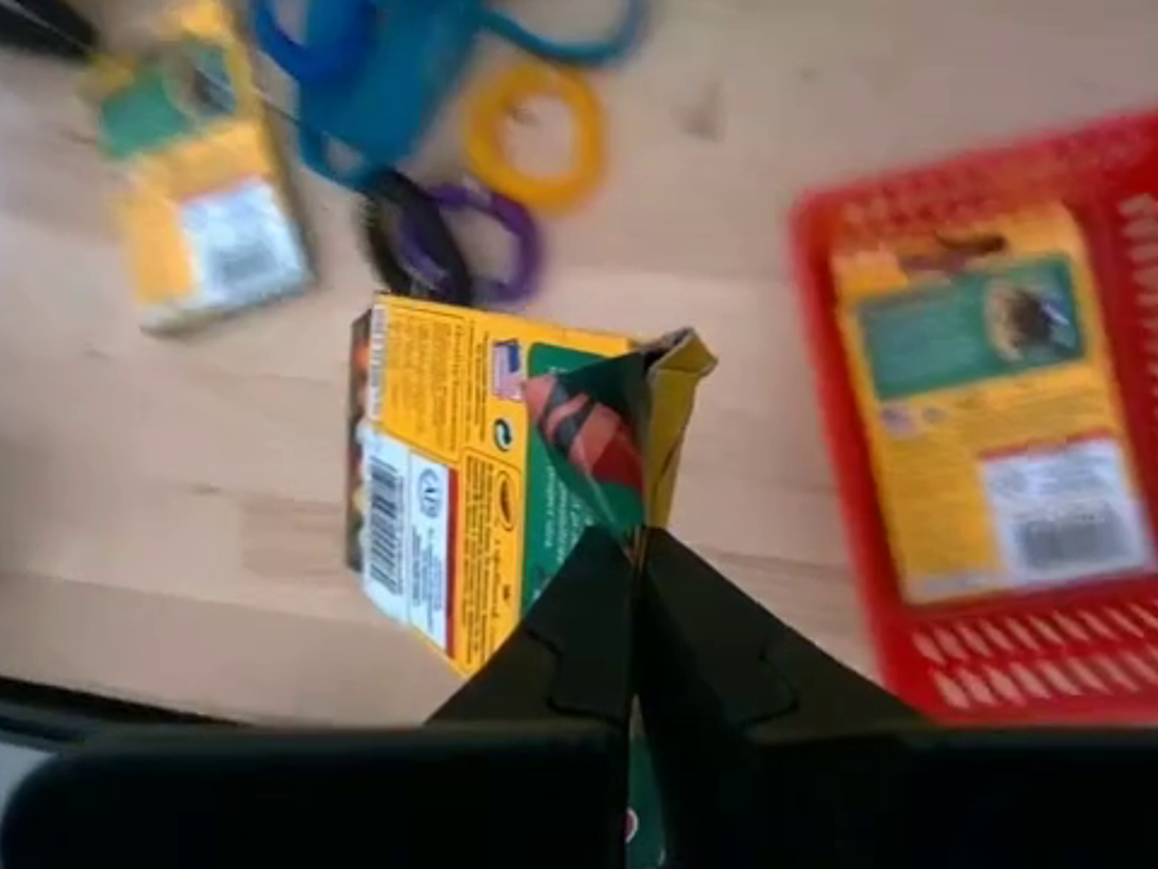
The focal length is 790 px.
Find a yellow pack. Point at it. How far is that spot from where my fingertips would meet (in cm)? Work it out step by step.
Where the fingertips would meet: pixel (636, 566), depth ≈ 10.9 cm
Yellow pack: pixel (968, 310), depth ≈ 23.5 cm
Forward = object depth - fingertip depth = 23.5 - 10.9 = 12.6 cm
Right of the fingertips ≈ 11.3 cm
Down from the fingertips ≈ -5.6 cm
Total distance = √(forward² + right² + down²) = √(12.6² + 11.3² + (-5.6)²) = 17.8 cm
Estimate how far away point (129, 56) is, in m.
0.305
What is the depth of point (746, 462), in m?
0.271
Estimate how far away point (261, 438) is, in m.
0.308
